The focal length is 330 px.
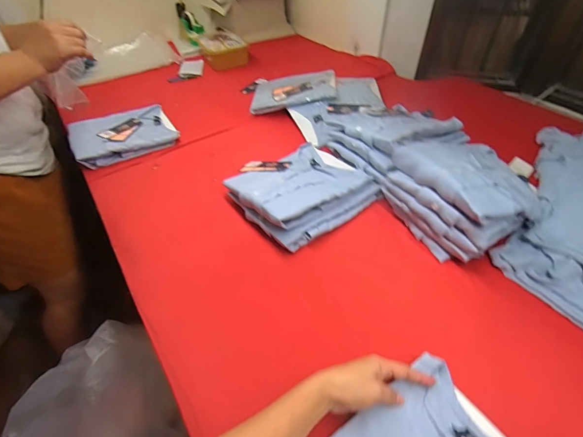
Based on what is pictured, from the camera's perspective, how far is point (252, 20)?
4.958 ft

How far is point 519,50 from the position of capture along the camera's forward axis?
1.278m

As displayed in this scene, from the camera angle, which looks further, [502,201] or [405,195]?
[405,195]

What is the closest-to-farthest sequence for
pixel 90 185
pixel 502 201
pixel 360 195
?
pixel 502 201 → pixel 360 195 → pixel 90 185

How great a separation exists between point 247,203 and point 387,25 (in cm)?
94.7

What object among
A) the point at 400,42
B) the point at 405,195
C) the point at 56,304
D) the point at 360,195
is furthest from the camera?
the point at 400,42

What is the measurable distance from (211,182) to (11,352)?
1.250m

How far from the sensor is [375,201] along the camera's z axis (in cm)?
71.4

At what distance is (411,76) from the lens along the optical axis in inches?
49.68

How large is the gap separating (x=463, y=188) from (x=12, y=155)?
100.8cm

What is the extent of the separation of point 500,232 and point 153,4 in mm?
1631

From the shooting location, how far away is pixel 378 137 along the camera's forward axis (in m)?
0.680

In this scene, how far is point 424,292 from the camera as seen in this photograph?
2.007 feet

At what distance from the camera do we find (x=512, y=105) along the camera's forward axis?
96.9 centimetres

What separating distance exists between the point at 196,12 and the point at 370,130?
130.0 centimetres

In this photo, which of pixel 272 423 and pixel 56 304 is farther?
pixel 56 304

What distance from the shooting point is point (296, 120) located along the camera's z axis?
0.960 metres

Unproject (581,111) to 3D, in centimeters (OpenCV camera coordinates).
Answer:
(107.8, -39.8, 121.7)

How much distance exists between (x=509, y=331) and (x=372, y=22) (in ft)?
3.712

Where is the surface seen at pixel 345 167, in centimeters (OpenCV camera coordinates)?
(12.3, -11.5, 75.2)

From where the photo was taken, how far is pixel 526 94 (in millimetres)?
1256

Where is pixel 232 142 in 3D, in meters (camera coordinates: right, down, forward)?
(-0.164, -0.210, 0.927)

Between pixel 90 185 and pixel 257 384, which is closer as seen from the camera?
pixel 257 384
